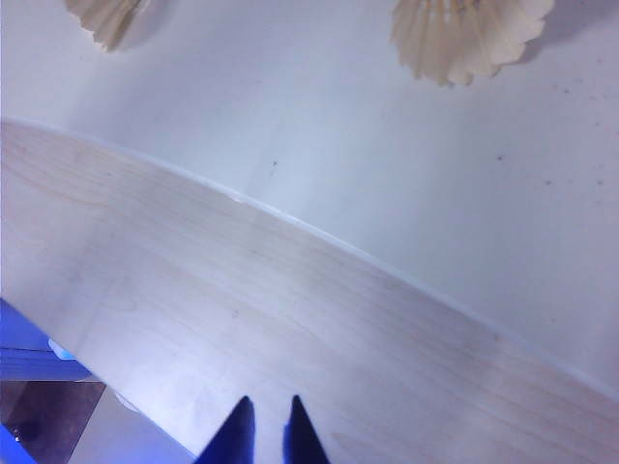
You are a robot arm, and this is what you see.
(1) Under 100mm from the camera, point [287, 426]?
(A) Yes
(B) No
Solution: B
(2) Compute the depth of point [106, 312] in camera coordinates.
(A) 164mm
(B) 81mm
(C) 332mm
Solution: C
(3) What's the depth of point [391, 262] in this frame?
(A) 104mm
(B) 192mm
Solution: B
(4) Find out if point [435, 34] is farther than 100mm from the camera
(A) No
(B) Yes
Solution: B
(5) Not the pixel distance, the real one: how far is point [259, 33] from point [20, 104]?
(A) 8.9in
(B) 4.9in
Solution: A
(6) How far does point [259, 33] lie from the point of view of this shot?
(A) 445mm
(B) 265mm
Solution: B
